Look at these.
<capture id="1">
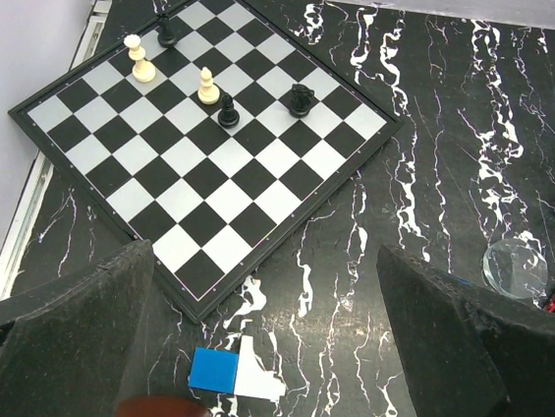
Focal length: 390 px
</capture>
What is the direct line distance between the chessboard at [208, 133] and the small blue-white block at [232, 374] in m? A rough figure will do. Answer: 0.25
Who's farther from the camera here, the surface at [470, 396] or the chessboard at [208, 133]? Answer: chessboard at [208, 133]
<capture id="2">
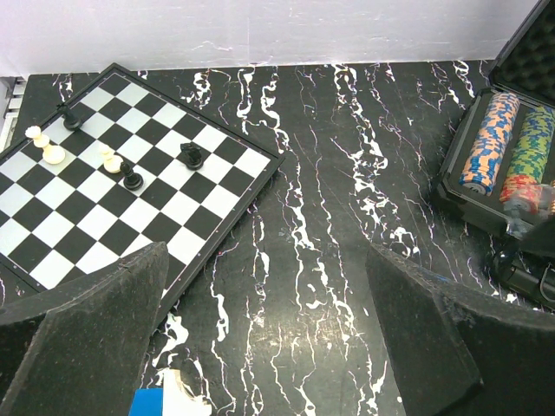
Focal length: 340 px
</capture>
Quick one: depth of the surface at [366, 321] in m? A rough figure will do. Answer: 0.40
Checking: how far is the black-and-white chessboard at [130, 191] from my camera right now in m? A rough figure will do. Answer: 0.43
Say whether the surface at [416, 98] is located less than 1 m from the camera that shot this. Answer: Yes.
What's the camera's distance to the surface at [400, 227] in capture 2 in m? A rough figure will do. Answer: 0.45
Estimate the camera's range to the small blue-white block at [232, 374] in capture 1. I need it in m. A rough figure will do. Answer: 0.33
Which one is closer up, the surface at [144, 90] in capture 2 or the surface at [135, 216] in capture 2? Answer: surface at [135, 216] in capture 2
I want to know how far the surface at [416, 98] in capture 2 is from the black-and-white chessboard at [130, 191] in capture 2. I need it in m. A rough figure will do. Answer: 0.46
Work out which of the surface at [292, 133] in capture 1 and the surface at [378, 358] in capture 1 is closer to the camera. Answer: surface at [378, 358] in capture 1
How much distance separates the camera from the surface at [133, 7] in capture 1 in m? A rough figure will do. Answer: 0.51
